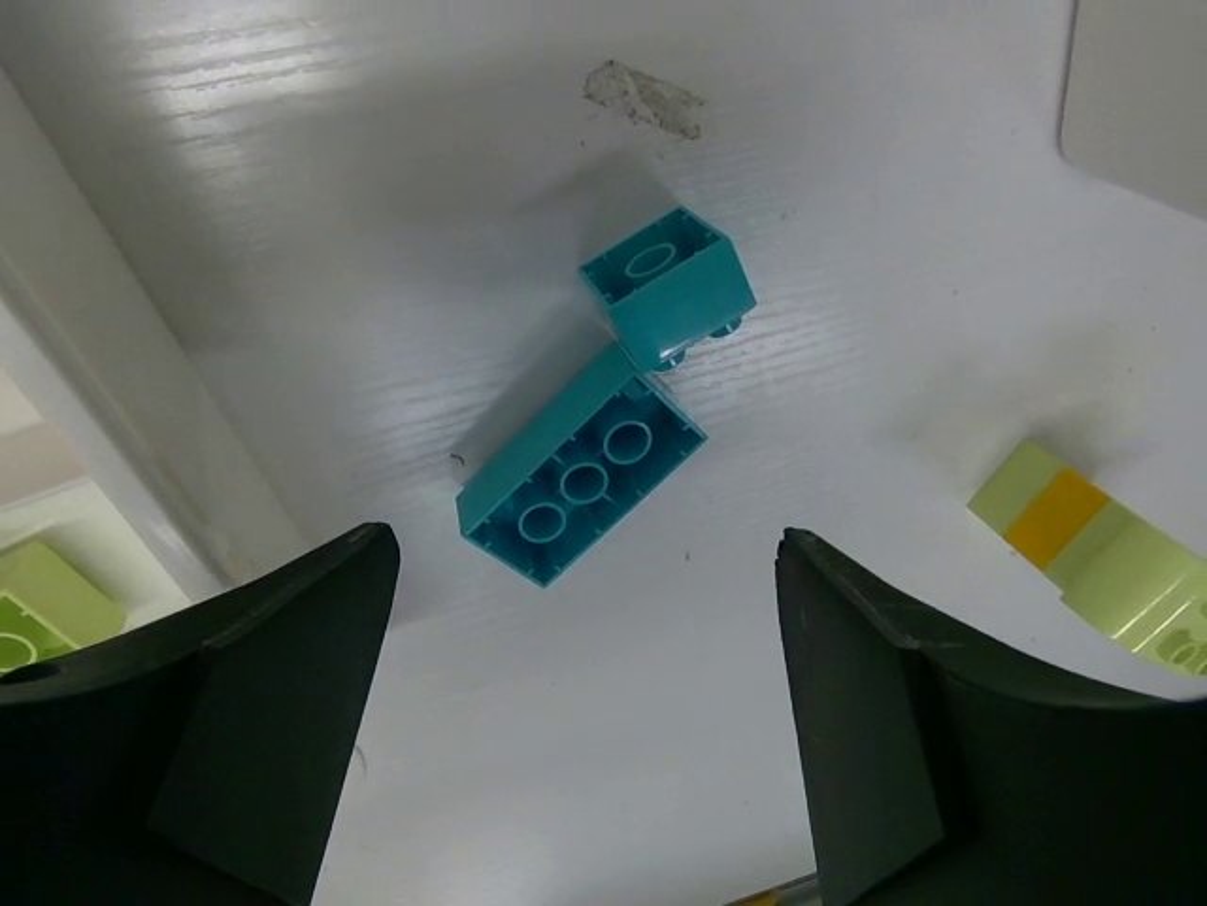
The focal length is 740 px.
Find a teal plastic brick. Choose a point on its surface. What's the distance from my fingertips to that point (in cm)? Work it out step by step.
Where the fingertips would meet: pixel (573, 543), depth ≈ 14.9 cm
Teal plastic brick: pixel (610, 438), depth ≈ 19.7 cm
Ahead = object depth - fingertip depth = 19.7 - 14.9 = 4.8 cm
Right of the fingertips ≈ 0.8 cm
Down from the fingertips ≈ -2.2 cm
Total distance = √(ahead² + right² + down²) = √(4.8² + 0.8² + (-2.2)²) = 5.3 cm
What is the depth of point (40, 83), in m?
0.143
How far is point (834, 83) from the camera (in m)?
0.181
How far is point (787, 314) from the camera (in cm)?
21.1
